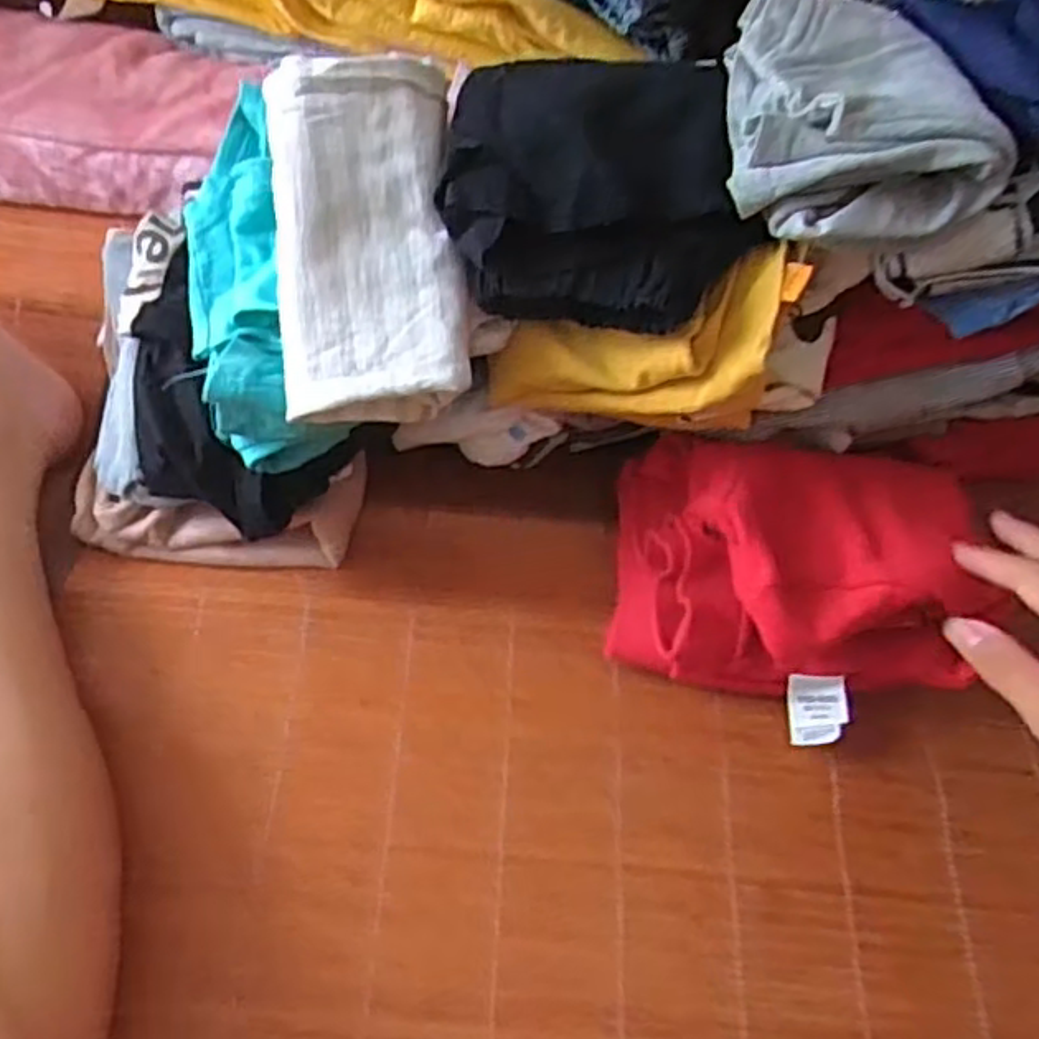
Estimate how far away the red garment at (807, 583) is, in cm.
53.3
